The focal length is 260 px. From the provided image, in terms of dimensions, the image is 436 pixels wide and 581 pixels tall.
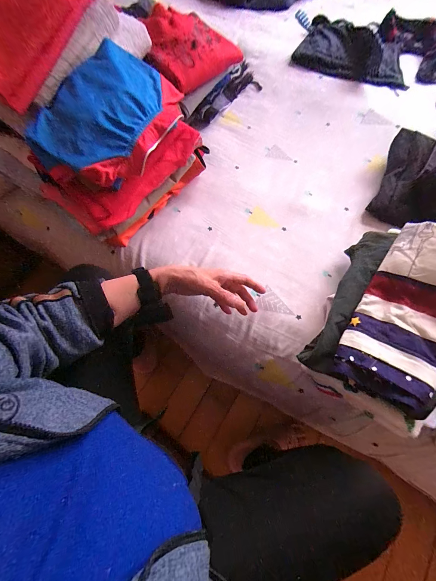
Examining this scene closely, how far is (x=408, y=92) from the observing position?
28.96 inches

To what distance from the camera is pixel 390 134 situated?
0.663 meters

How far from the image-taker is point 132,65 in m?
0.459

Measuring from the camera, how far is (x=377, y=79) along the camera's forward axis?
72.8cm

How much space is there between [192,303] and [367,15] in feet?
3.966

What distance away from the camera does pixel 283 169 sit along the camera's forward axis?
2.200 feet

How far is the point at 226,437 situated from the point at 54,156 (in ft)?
2.623

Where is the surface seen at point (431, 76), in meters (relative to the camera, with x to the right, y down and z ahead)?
(0.631, -0.633, 0.759)

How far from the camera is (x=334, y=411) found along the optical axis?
49.5 cm

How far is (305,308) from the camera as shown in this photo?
0.517 meters

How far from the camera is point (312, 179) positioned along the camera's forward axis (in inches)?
25.58

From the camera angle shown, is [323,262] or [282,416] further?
[282,416]

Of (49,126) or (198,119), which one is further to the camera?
(198,119)

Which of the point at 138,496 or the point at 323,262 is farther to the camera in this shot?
the point at 323,262

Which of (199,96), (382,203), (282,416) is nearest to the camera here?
(382,203)

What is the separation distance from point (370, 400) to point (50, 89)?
756 millimetres

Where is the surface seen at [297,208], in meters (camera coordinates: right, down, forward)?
(0.191, -0.196, 0.614)

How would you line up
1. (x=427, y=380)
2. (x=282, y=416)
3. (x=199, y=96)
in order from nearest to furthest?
(x=427, y=380), (x=199, y=96), (x=282, y=416)

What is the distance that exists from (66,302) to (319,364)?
39.4 cm

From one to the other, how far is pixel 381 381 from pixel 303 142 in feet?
2.039

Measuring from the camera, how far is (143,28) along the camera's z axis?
1.839 ft

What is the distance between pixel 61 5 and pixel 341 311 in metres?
0.709

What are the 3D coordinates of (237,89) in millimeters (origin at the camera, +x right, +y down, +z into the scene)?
(56, -585, 749)
